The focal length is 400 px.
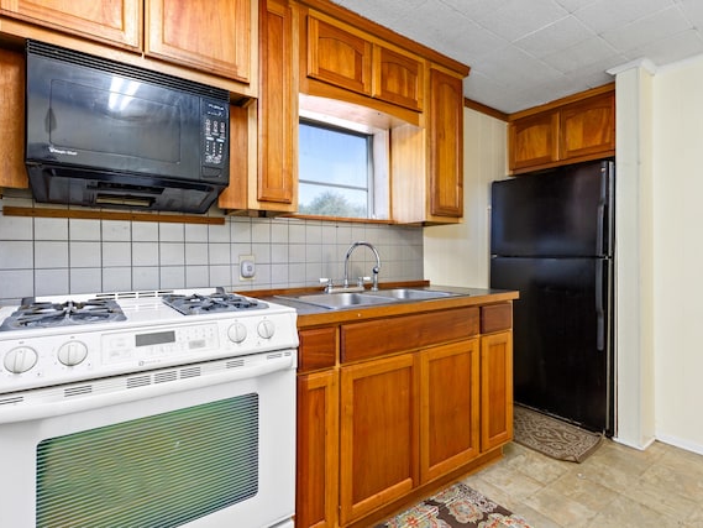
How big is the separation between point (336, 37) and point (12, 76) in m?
1.31

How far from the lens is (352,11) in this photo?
1939 mm

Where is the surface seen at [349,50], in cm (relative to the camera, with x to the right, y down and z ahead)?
(-1, -106, 199)

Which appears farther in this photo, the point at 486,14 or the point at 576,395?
the point at 576,395

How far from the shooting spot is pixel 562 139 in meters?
2.94

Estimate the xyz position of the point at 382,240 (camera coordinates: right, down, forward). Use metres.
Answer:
(0.20, -0.15, 2.53)

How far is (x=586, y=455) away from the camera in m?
2.28

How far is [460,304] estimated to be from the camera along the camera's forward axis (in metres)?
1.95

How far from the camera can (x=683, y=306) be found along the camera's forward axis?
2437 mm

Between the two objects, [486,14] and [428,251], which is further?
[428,251]

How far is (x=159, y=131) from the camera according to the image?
56.2 inches

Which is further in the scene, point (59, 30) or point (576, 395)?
point (576, 395)

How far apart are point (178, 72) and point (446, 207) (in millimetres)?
1609

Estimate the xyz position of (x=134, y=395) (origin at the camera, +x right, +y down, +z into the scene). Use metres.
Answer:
(-0.59, 0.35, 1.07)

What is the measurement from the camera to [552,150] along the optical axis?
300 centimetres

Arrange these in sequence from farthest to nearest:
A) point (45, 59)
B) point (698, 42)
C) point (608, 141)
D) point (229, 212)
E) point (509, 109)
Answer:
point (509, 109) > point (608, 141) > point (698, 42) > point (229, 212) > point (45, 59)

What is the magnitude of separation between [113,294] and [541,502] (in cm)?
209

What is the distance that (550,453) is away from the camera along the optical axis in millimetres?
2302

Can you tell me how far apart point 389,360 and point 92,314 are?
1.09 m

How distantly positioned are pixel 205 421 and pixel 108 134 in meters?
0.99

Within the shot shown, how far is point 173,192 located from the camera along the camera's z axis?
61.3 inches

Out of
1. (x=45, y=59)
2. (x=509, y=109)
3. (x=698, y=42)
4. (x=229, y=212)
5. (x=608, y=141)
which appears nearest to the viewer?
(x=45, y=59)

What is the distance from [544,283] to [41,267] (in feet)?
9.37
